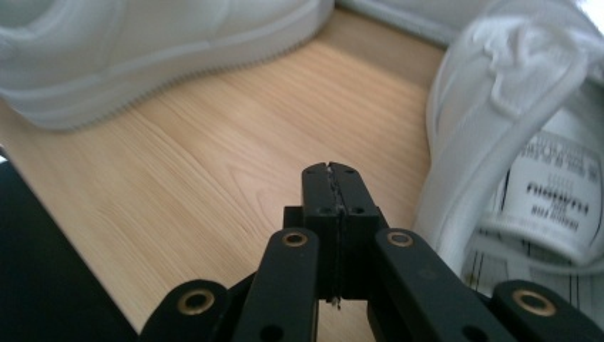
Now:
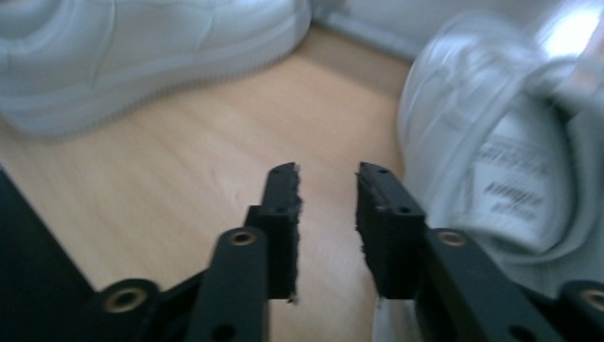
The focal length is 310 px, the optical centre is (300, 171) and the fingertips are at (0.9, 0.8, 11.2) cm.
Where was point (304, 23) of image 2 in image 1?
[327, 6]
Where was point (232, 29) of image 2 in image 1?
[250, 12]
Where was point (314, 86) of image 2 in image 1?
[337, 74]
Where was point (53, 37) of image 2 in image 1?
[59, 23]
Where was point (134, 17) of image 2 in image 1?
[145, 2]
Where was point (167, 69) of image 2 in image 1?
[180, 57]
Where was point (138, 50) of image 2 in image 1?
[150, 37]
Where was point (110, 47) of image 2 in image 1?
[119, 34]
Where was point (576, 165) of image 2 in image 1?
out of view
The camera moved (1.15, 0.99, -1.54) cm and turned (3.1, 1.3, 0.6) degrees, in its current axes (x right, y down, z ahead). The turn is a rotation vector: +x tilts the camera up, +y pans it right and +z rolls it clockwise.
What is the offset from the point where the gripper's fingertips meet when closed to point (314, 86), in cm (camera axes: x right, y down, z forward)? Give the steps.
Same point in image 1: (337, 74)
Lens distortion: small, but the parallax is too slight for a reliable depth
Estimated depth ≈ 28.0 cm
Right of the camera = (x − centre x) × depth / focal length = (314 − 300) × 28.0 / 310 = 1.3 cm
Down from the camera = (y − centre y) × depth / focal length = (86 − 171) × 28.0 / 310 = -7.7 cm
From the fingertips = (right, down, depth) − fingertips = (1.3, -7.7, 28.0) − (0.9, 0.8, 11.2) = (0.4, -8.5, 16.8) cm
If I closed now, would that point be between the fingertips? no
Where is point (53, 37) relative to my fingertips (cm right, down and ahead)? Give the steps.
Same point in image 1: (59, 23)
Lens distortion: small
Without the rotation = (59, 23) rotated by (-3.1, -1.3, -0.6) degrees = (52, 43)
Parallax in y = 43 − 37 = 6 px, too small to triangulate
Estimated depth ≈ 20.5 cm
Right of the camera ≈ -16.5 cm
Down from the camera ≈ -9.0 cm
From the fingertips = (right, down, depth) − fingertips = (-16.5, -9.0, 20.5) − (0.9, 0.8, 11.2) = (-17.4, -9.8, 9.3) cm
If I closed now, would that point be between the fingertips? no
